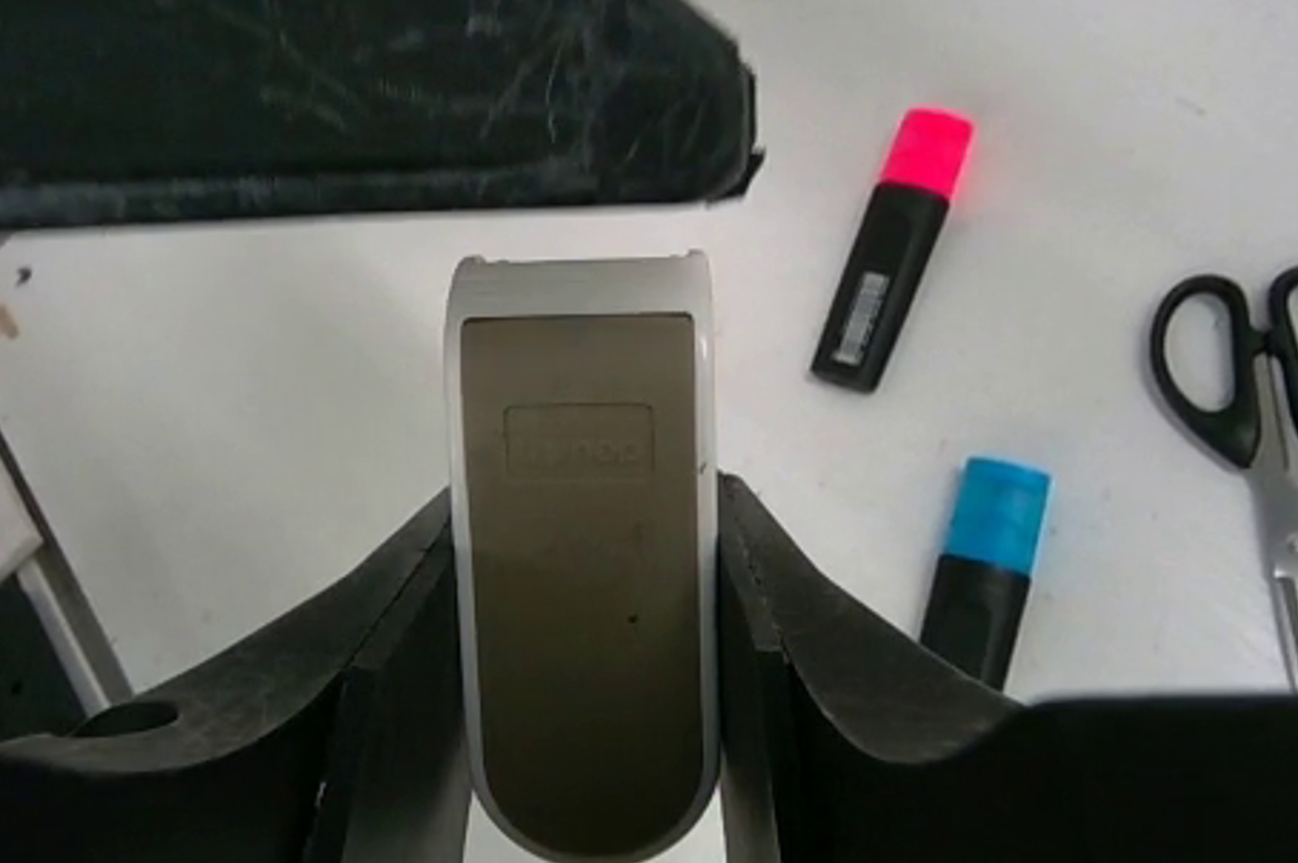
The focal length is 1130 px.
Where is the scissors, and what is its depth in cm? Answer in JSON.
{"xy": [1273, 418], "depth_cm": 32.8}
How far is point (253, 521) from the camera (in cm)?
44.8
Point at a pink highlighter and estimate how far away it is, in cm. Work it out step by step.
Location: (916, 184)
Edges: (859, 236), (926, 260)
Span in pixels = √((926 − 859)² + (260 − 236)²) = 71 px
Real span ≈ 2.4 cm
Depth = focal length × real span / span in pixels = 1130 × 2.4 / 71 = 38.2 cm
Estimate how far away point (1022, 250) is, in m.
0.383
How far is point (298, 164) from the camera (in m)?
0.089
